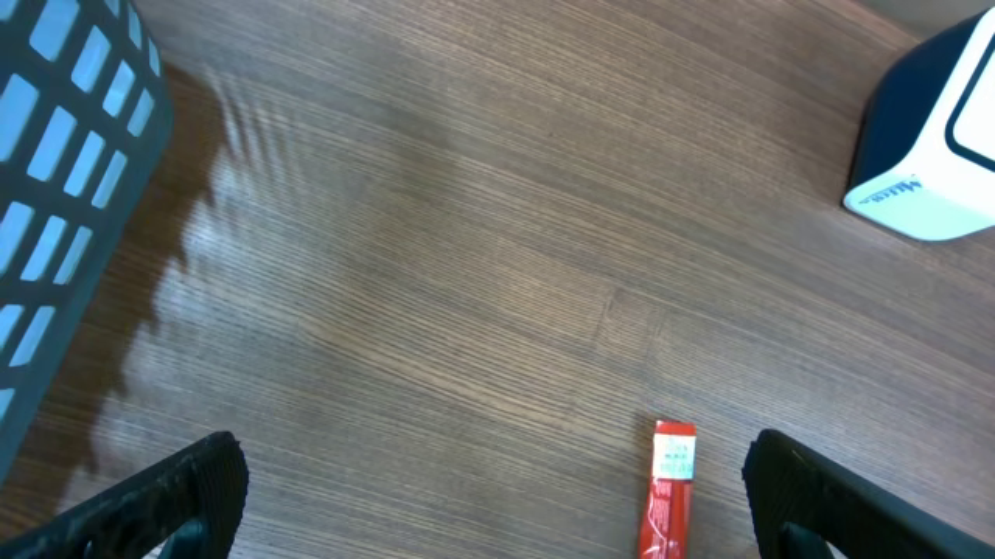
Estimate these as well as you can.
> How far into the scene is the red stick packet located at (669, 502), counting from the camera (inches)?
Looking through the camera, the red stick packet located at (669, 502) is about 12.0 in away.
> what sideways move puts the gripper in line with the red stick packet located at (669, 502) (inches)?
The horizontal offset in the image from the tool tip to the red stick packet located at (669, 502) is 4.1 in to the right.
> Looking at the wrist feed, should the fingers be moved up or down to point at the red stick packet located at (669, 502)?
The gripper, to aim squarely at the red stick packet located at (669, 502), must move in the image down.
